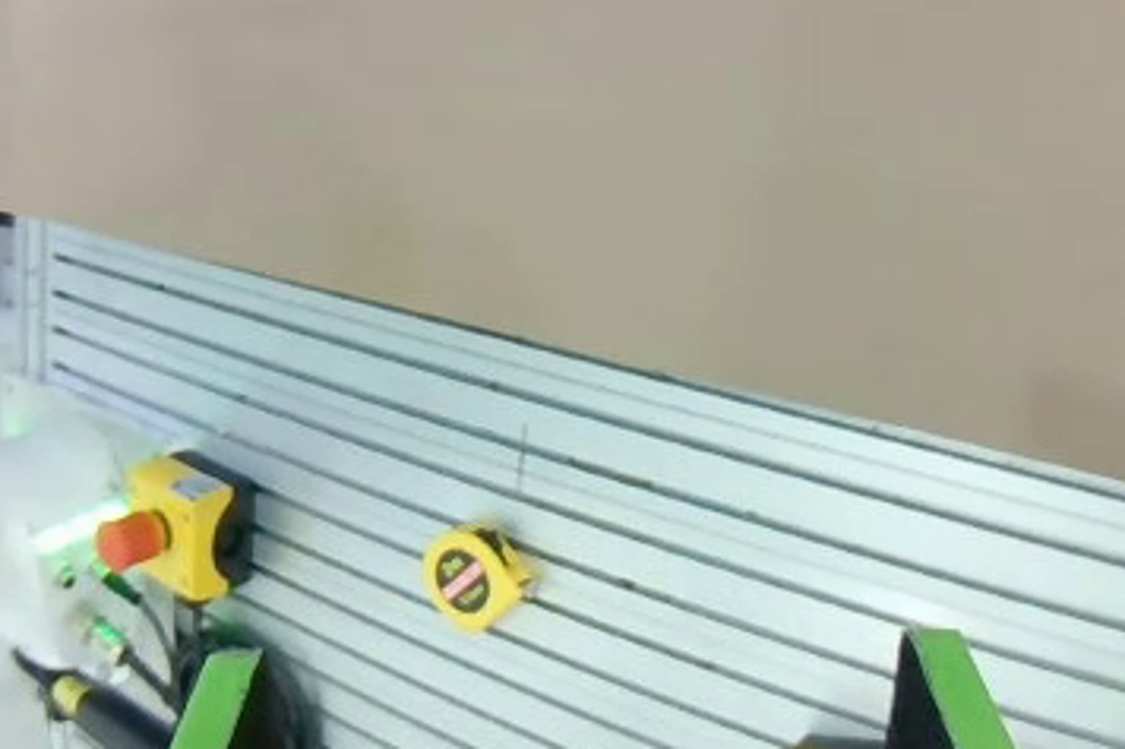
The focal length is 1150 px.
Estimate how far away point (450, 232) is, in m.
0.47
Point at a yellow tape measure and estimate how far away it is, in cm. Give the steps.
Pixel: (475, 570)
Opposite edges: (443, 538), (504, 615)
Size in pixels = √((504 - 443)² + (615 - 538)²) = 98 px
Real size ≈ 5.7 cm
Depth = focal length × real size / size in pixels = 1150 × 5.7 / 98 = 66.9 cm
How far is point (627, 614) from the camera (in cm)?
62.4
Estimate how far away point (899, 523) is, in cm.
53.0
